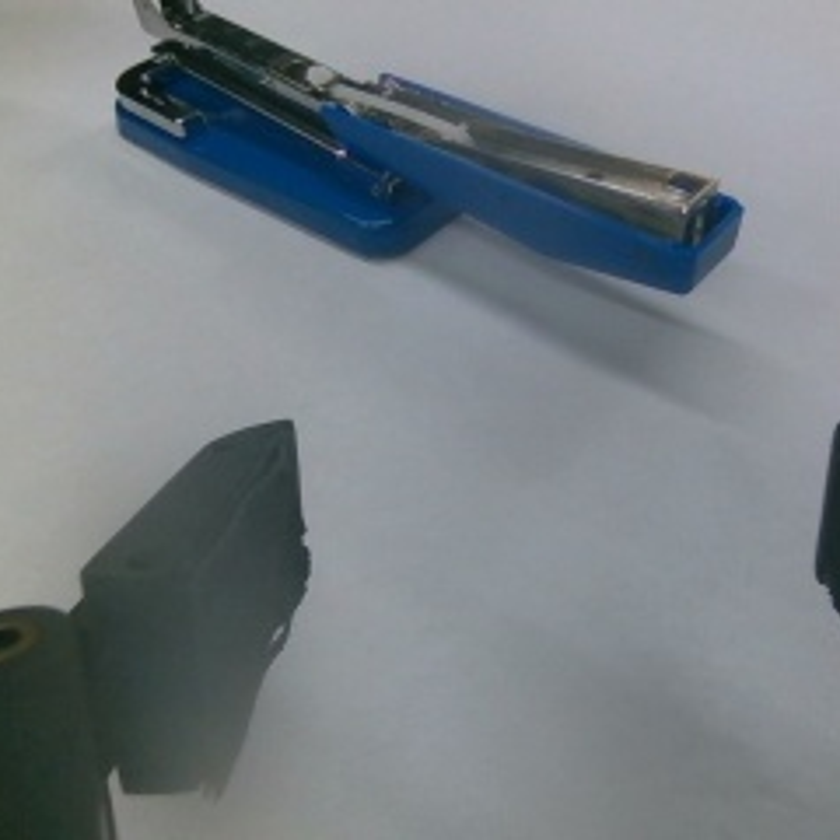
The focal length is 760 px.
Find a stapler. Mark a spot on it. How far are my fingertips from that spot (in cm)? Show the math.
Where the fingertips would meet: at (552, 463), depth ~ 11.2 cm
Stapler: at (365, 159), depth ~ 20.7 cm
Forward = object depth - fingertip depth = 20.7 - 11.2 = 9.5 cm
Right of the fingertips ~ -4.3 cm
Down from the fingertips ~ -7.7 cm
Distance = sqrt(forward**2 + right**2 + down**2) = sqrt(9.5**2 + (-4.3)**2 + (-7.7)**2) = 13.0 cm
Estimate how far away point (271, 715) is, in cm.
13.2
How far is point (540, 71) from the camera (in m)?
0.277
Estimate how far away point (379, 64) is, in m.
0.285
